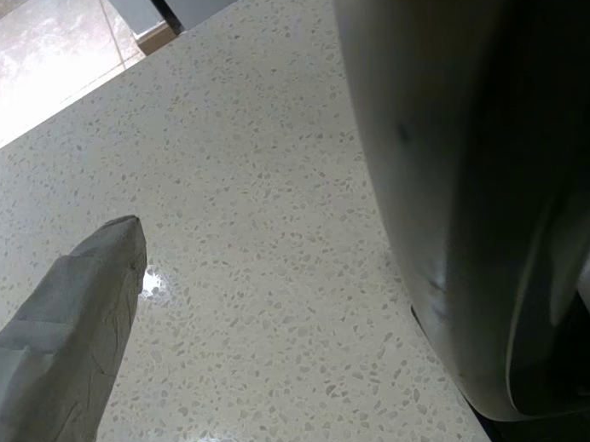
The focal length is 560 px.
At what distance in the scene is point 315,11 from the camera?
1.119 ft

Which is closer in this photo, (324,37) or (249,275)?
(249,275)

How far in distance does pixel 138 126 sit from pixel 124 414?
0.18m

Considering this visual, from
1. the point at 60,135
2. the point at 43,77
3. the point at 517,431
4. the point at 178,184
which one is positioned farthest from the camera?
the point at 43,77

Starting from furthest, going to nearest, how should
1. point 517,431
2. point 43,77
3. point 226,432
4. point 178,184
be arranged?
point 43,77 → point 178,184 → point 226,432 → point 517,431

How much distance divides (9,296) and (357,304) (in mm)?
215

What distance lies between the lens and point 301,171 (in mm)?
297

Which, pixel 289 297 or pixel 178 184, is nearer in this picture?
pixel 289 297

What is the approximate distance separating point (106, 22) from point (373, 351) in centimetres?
189.5

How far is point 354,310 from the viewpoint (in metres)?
0.26

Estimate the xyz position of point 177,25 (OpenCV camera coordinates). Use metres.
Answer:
(-0.330, -0.552, 1.616)

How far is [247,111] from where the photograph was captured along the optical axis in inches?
12.86

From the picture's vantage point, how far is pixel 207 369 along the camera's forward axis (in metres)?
0.27

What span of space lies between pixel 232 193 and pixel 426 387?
146 millimetres

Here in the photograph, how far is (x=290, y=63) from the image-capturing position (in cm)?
33.1

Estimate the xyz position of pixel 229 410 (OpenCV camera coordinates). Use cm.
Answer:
(-3.1, 8.9, 25.5)

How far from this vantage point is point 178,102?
35.0 cm

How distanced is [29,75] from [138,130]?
5.910 ft

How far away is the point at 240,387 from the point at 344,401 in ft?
0.17

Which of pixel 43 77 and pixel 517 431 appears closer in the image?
pixel 517 431

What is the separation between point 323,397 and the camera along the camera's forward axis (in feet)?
0.80

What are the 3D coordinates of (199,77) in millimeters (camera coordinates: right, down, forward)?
(-59, -89, 353)

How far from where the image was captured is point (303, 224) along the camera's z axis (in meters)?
0.28
